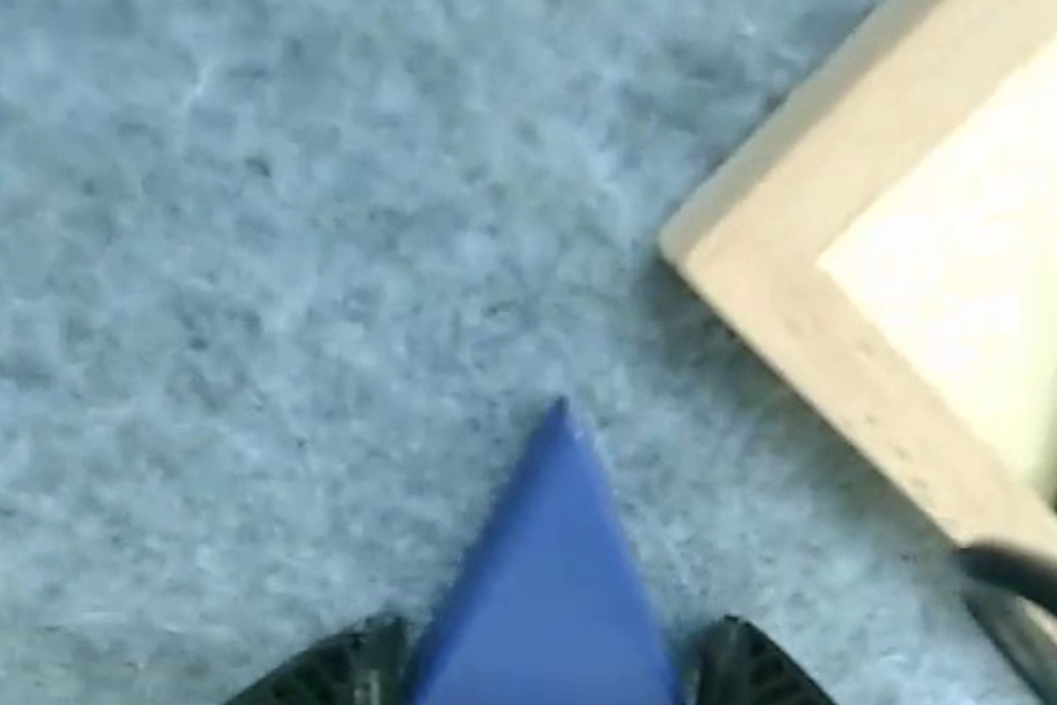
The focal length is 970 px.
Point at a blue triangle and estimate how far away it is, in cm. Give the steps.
Location: (542, 671)
Opposite edges: (411, 695), (649, 608)
Apparent size = √((649 - 411)² + (695 - 608)²) = 253 px
Real size ≈ 2.9 cm
Depth = focal length × real size / apparent size = 970 × 2.9 / 253 = 11.1 cm
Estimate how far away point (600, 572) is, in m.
0.105
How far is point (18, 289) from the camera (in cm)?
8.9
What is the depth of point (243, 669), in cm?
11.7
